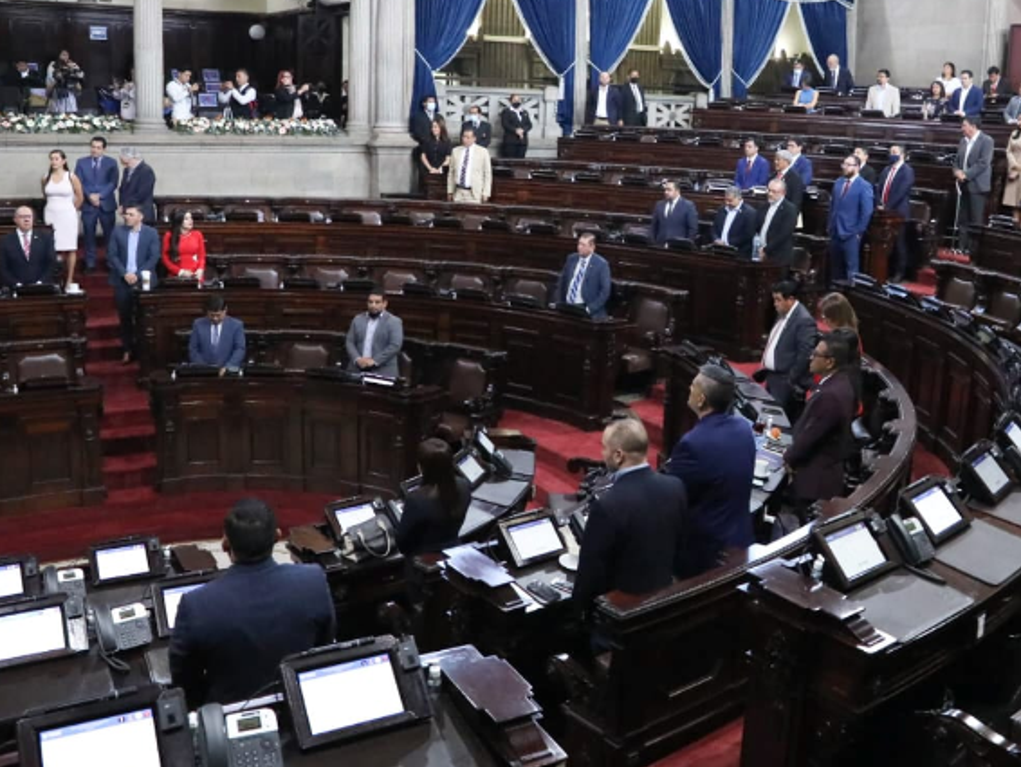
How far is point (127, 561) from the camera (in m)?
4.859
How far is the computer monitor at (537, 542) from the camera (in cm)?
472.3
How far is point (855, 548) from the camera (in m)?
3.648
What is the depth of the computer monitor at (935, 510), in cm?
405.9
